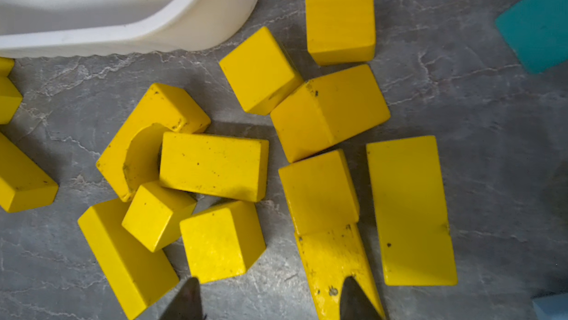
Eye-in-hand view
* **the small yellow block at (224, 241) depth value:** 148 mm
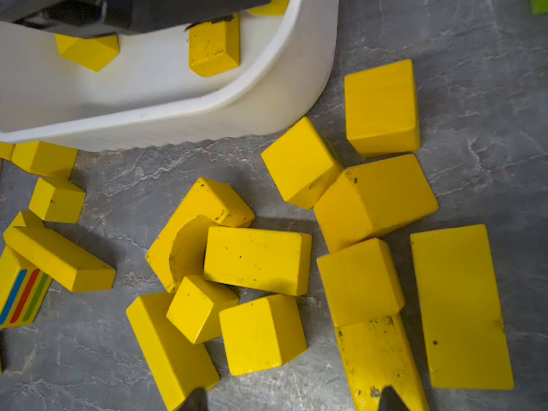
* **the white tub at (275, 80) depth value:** 142 mm
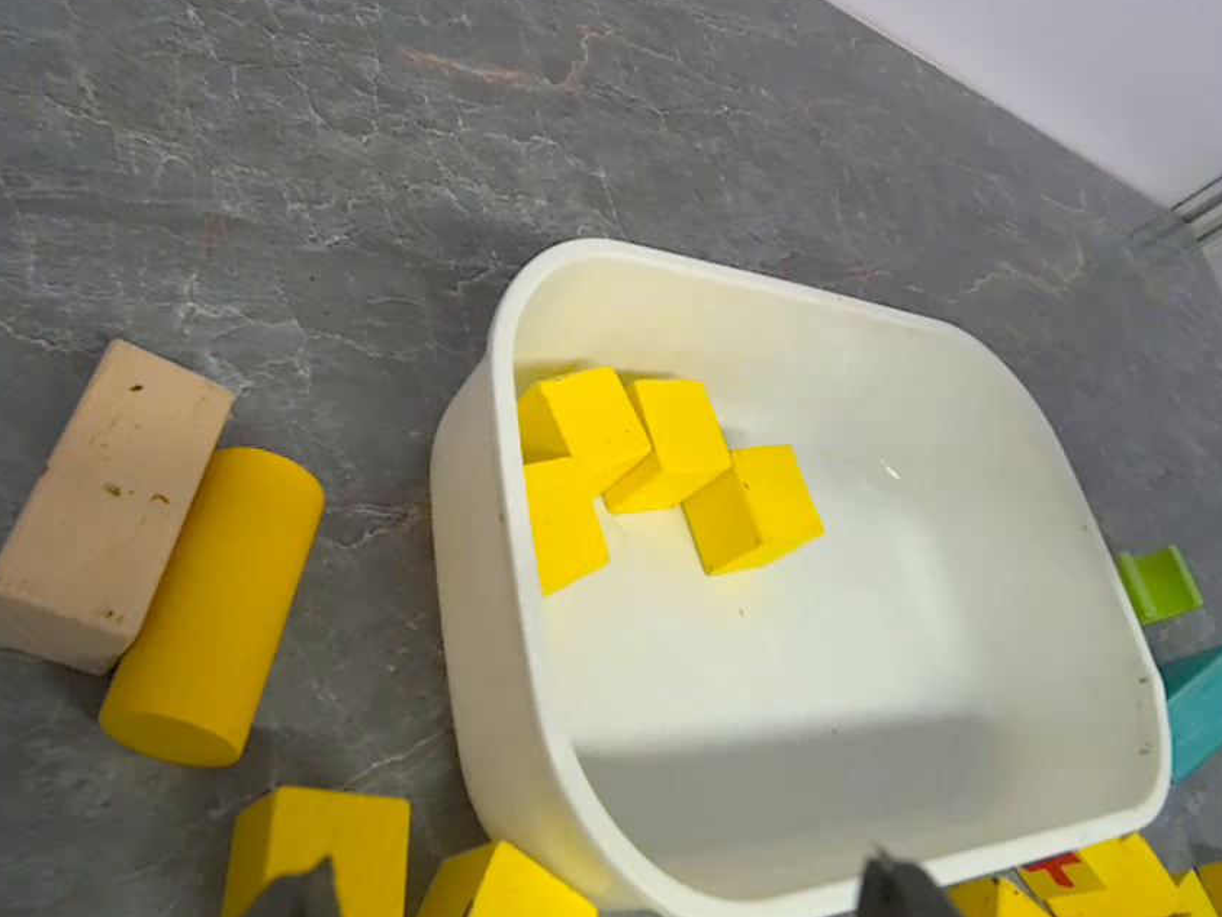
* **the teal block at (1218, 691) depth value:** 423 mm
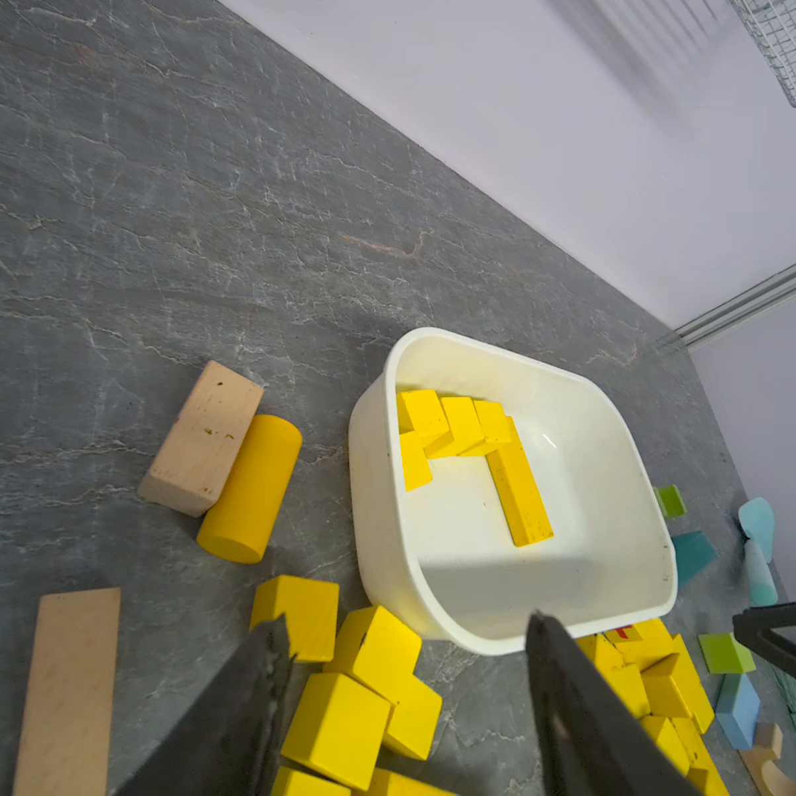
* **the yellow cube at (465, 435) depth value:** 302 mm
